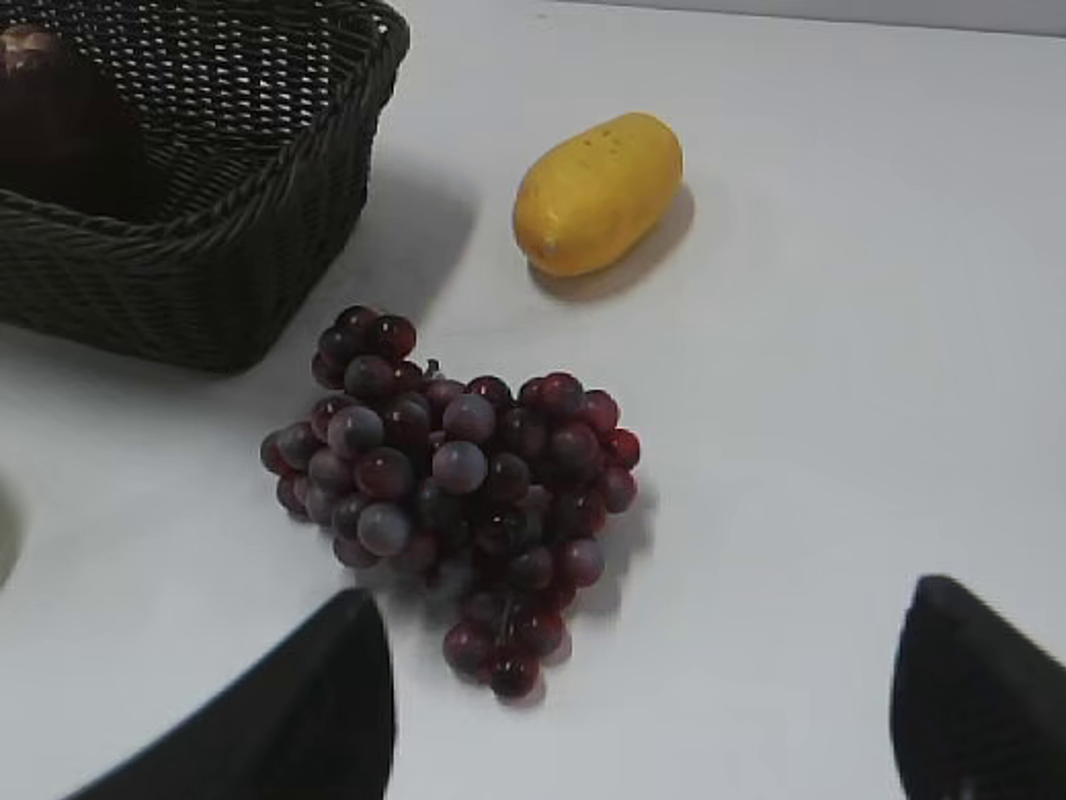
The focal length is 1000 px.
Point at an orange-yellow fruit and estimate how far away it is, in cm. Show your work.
Position in the image: (595, 195)
Endpoints: (572, 139), (629, 252)
Size in the image = √((629 - 572)² + (252 - 139)²) = 127 px
Actual size ≈ 6.3 cm
Depth = focal length · actual size / size in the image = 1000 · 6.3 / 127 = 49.6 cm
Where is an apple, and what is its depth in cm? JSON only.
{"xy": [64, 126], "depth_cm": 44.0}
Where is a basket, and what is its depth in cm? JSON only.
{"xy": [226, 288], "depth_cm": 40.9}
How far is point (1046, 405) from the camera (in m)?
0.46
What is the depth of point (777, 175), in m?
0.57
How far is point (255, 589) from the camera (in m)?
0.39
